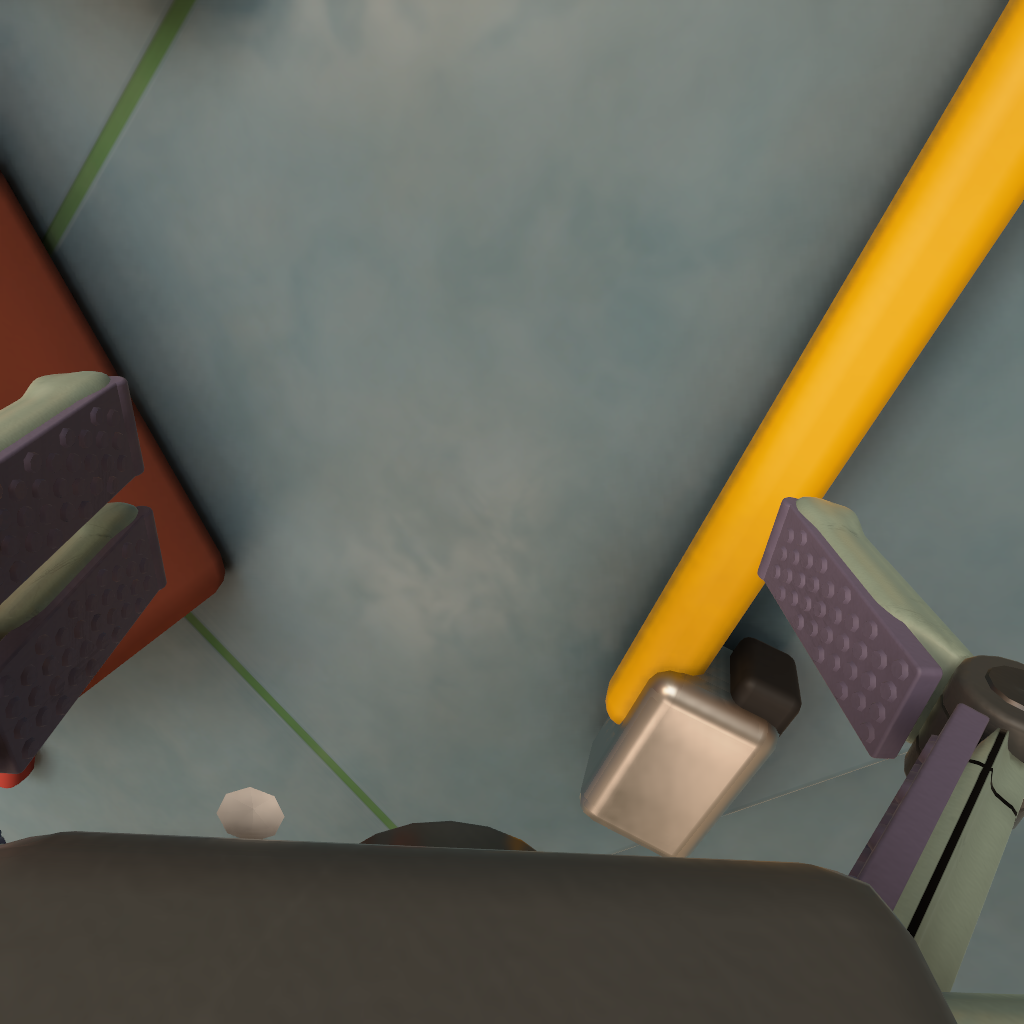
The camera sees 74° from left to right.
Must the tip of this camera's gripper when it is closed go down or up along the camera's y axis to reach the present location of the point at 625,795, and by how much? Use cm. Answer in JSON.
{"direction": "down", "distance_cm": 12.0}

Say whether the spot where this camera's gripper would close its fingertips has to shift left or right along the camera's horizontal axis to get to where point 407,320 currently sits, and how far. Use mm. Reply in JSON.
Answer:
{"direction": "left", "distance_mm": 35}

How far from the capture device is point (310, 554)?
1.149ft

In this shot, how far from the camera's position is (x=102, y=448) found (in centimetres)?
11.1

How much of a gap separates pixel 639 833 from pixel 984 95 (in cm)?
28.2

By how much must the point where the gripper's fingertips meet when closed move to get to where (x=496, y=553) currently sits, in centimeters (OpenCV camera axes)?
(0.1, 2.0, 18.5)

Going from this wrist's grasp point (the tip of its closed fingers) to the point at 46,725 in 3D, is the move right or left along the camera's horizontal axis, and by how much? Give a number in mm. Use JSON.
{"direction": "left", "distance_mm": 62}

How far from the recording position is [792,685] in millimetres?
264

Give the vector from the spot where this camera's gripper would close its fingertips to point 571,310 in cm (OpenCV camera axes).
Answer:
(3.1, -7.8, 12.9)

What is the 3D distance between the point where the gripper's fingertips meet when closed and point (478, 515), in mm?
179

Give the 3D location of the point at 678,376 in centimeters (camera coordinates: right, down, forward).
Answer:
(6.4, -5.2, 26.0)

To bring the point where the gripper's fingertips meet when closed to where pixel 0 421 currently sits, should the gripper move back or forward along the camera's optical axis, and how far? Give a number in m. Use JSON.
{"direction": "back", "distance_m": 0.036}

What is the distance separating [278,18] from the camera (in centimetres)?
24.9

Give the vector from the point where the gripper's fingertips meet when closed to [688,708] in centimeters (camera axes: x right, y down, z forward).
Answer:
(7.7, 7.6, 12.9)

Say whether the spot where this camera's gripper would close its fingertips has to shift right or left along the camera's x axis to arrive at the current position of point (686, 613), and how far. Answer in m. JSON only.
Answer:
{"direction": "right", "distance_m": 0.075}

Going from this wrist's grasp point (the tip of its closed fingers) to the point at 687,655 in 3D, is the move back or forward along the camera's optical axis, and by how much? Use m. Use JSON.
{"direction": "forward", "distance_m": 0.131}

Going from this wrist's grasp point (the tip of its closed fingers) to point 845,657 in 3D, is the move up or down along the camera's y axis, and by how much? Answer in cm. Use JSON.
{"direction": "down", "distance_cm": 2.3}

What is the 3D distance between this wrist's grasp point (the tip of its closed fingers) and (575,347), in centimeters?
15.3

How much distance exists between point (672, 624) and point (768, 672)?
44mm

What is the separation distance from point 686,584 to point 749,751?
0.070m
